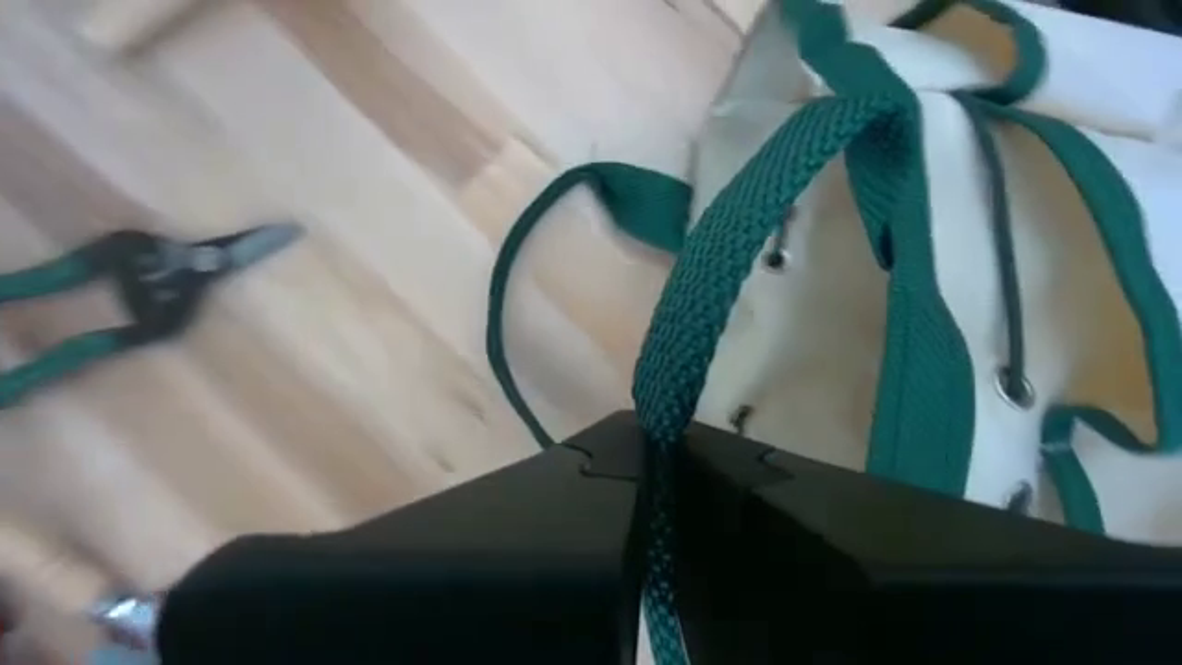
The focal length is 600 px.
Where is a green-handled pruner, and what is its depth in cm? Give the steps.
Pixel: (161, 270)
Endpoints: (114, 233), (159, 338)
Apparent span = sqrt((159 - 114)**2 + (338 - 233)**2) = 114 px
True span ~ 4.6 cm
Distance from the camera = focal length * true span / apparent span = 600 * 4.6 / 114 = 24.2 cm
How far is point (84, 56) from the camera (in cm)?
24.6
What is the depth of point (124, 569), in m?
0.259
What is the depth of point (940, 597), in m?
0.037
